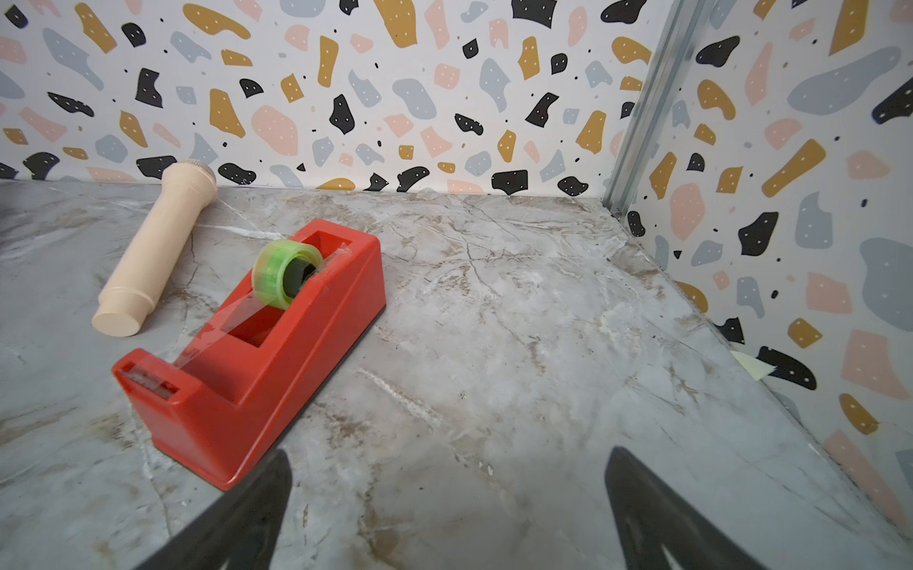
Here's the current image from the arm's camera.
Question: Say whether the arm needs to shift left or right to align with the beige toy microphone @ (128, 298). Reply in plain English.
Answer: Left.

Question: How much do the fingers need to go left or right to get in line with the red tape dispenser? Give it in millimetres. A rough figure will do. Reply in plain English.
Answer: About 103mm left.

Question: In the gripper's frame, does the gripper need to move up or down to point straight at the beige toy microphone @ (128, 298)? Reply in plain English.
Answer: It's down in the gripper's frame.

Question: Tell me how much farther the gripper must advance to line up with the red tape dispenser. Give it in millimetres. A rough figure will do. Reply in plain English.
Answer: Roughly 45mm ahead of the tips.

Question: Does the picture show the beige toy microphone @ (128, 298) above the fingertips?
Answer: Yes.

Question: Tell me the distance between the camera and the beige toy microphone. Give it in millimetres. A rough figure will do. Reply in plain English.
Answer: Somewhere near 230mm.

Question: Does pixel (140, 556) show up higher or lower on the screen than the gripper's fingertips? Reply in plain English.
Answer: In the picture, pixel (140, 556) appears lower than the gripper's fingertips.

